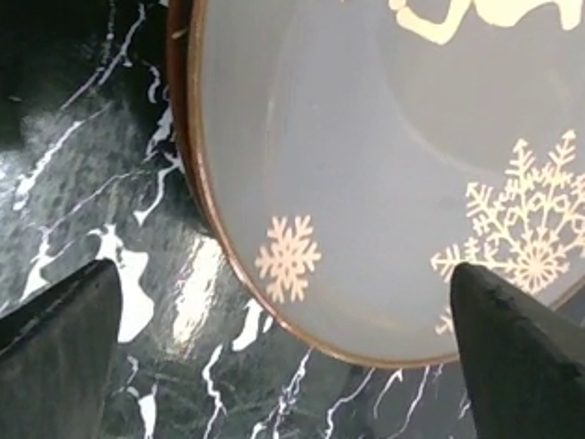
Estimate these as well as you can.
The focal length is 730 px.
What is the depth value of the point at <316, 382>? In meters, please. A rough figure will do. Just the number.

0.27

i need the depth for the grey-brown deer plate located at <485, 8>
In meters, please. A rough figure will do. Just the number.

0.21

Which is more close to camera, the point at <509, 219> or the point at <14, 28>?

point at <14, 28>

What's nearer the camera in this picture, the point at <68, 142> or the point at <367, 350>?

point at <68, 142>

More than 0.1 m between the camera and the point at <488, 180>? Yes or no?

yes

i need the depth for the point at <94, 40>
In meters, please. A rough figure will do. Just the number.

0.17

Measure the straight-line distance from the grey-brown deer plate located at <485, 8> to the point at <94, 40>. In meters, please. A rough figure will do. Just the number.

0.11

